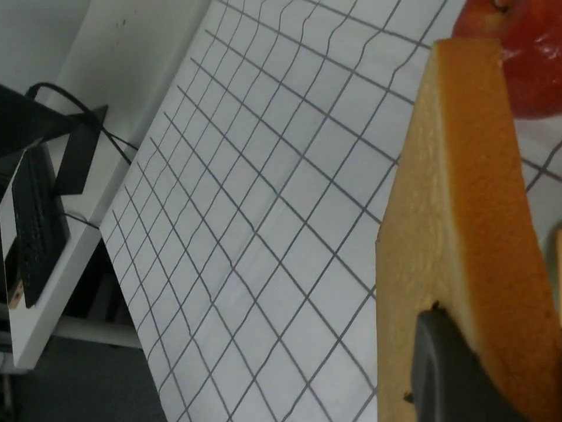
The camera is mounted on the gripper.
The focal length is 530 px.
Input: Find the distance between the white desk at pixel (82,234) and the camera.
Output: about 76.5cm
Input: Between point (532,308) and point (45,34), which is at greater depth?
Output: point (45,34)
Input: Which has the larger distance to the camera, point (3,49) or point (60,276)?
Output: point (3,49)
